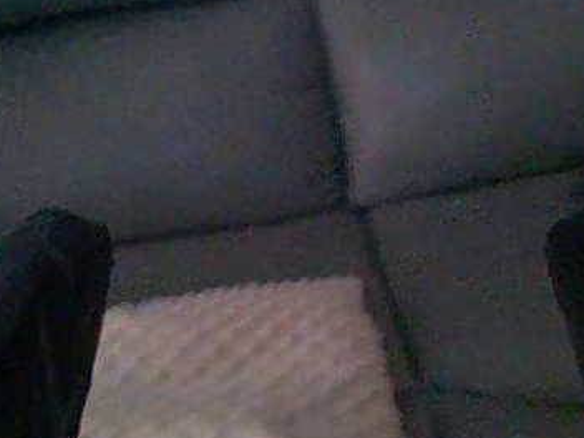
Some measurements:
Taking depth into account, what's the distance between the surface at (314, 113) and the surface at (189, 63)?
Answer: 0.151 metres
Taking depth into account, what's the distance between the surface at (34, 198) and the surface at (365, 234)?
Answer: 0.372 metres
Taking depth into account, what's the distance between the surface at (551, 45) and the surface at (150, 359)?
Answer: 0.535 metres
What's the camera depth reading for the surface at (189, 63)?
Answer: 0.736 metres
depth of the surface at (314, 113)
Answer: 0.762 metres
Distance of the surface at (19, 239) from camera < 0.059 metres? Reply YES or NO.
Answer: NO
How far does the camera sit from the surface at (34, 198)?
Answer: 0.743 metres
